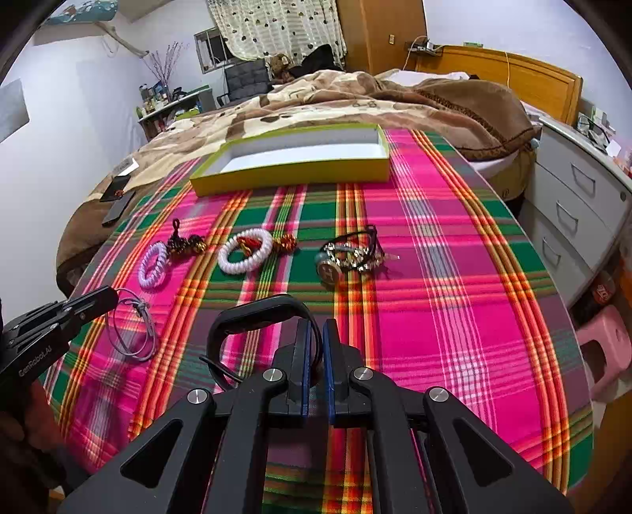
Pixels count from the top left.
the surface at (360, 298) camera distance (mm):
174
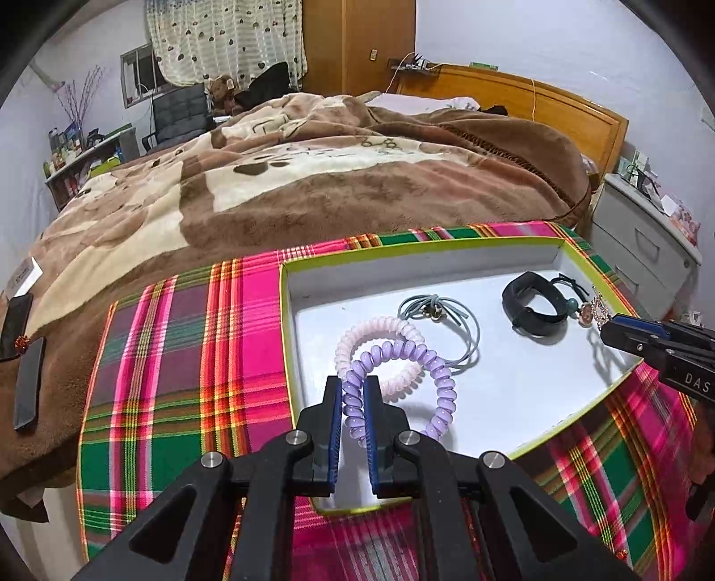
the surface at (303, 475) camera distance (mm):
63
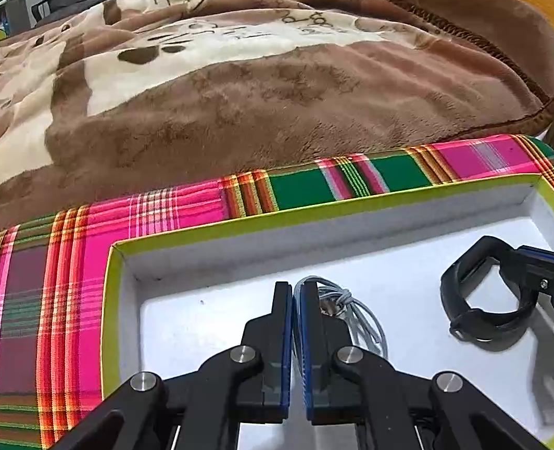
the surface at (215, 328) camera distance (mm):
148
